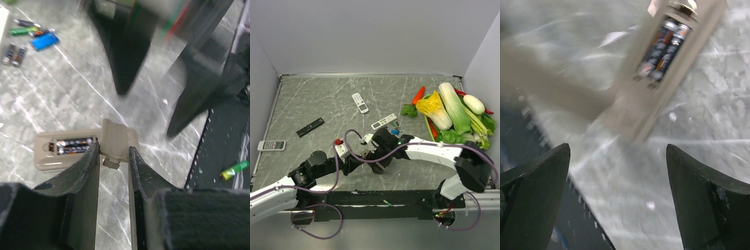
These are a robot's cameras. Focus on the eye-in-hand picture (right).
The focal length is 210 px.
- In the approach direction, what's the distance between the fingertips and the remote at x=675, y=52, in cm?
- 5.7 centimetres
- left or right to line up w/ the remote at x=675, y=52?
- right
